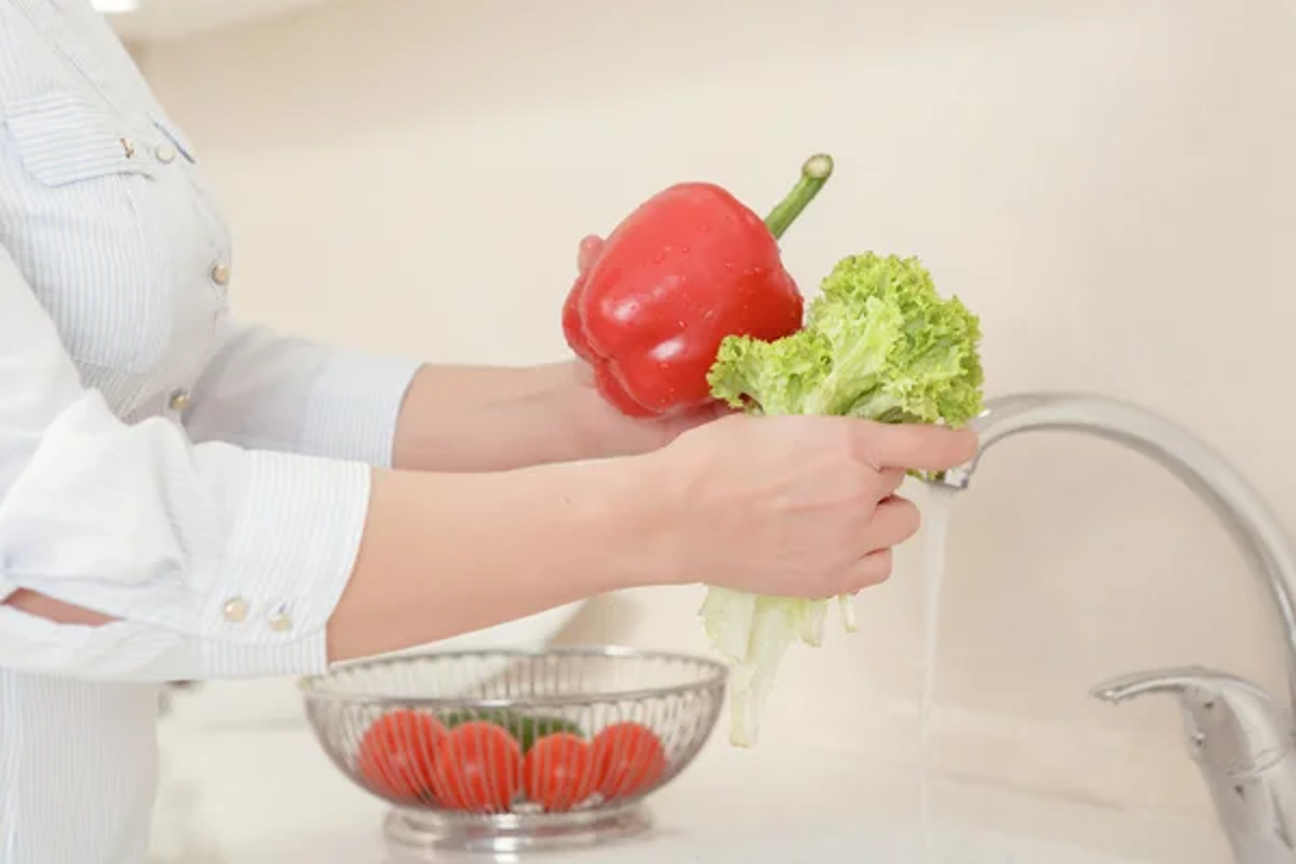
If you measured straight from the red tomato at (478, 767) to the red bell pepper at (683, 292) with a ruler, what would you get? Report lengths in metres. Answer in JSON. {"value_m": 0.41}
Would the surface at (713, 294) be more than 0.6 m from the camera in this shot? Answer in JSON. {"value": true}
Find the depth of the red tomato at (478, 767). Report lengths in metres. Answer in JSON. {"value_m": 1.47}
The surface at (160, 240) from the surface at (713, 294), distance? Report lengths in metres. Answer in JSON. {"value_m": 0.26}
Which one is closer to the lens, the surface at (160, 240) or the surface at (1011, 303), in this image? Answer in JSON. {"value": "surface at (160, 240)"}
